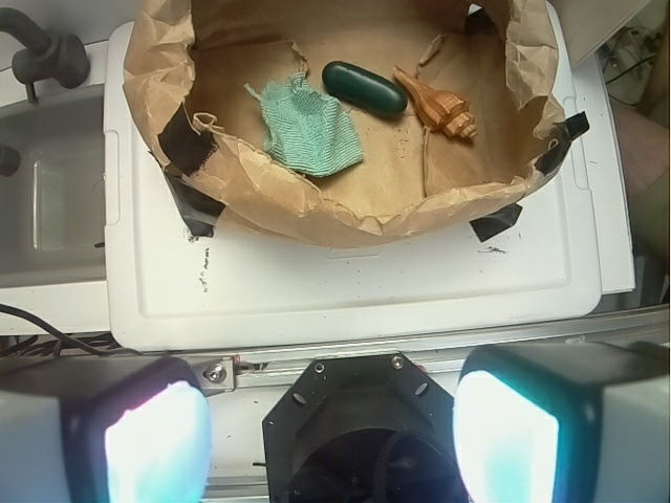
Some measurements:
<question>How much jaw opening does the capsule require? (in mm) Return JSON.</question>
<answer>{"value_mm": 28}</answer>
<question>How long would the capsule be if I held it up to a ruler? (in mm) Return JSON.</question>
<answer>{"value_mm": 73}</answer>
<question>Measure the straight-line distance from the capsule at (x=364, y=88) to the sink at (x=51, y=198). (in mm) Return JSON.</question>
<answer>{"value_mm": 356}</answer>
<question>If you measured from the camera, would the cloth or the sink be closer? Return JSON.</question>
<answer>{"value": "cloth"}</answer>
